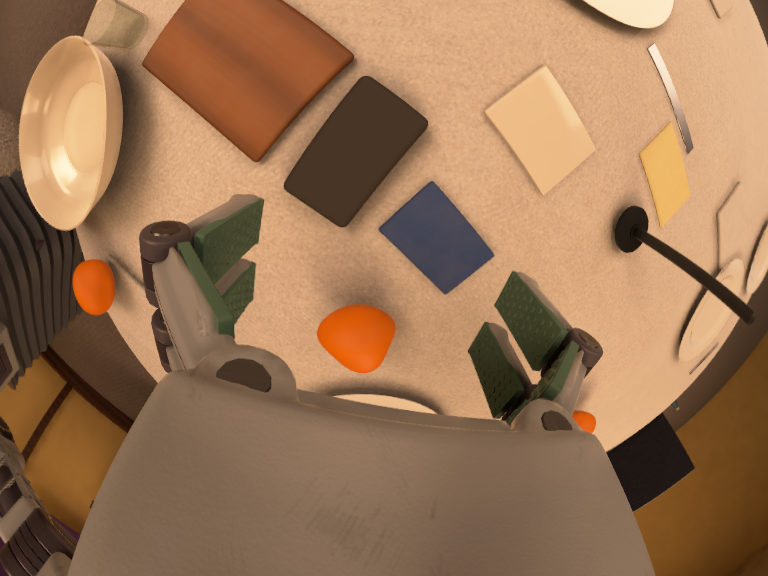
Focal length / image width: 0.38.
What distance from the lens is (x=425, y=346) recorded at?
0.407 metres

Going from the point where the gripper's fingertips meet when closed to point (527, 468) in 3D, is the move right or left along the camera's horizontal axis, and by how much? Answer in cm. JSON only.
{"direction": "right", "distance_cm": 2.3}

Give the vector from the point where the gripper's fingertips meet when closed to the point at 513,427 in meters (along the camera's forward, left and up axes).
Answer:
(-0.080, -0.027, -0.029)

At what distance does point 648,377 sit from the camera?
51.0cm

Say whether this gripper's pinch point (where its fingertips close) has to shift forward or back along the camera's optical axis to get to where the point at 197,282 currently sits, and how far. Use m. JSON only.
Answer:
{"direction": "back", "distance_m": 0.077}

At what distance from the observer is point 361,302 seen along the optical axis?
1.201 ft

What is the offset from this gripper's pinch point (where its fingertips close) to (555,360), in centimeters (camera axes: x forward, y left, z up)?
(-4.6, -5.9, -2.6)

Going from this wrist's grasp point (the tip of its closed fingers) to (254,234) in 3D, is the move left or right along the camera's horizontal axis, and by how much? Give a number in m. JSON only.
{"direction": "left", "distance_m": 0.051}

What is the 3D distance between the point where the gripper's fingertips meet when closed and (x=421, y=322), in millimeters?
265

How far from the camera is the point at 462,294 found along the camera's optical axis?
0.363 meters

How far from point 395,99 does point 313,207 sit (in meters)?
0.131

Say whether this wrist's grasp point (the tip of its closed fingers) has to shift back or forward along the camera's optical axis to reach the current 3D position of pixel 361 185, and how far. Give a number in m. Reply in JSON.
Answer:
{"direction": "forward", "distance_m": 0.137}

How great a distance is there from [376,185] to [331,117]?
7.9cm

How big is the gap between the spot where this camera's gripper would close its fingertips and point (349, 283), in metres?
0.226

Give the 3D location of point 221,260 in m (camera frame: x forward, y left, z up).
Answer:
(0.085, 0.053, 0.009)

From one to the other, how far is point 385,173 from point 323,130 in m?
0.072

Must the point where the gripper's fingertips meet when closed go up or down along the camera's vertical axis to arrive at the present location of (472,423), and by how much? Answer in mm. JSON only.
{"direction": "down", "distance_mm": 26}

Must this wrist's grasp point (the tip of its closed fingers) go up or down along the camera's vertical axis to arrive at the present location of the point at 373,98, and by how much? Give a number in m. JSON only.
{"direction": "up", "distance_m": 0.168}

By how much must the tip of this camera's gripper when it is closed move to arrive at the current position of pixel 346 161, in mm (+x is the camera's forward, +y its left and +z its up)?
(124, 33, 116)

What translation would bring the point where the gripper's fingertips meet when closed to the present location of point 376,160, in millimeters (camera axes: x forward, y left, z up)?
(125, 5, 117)
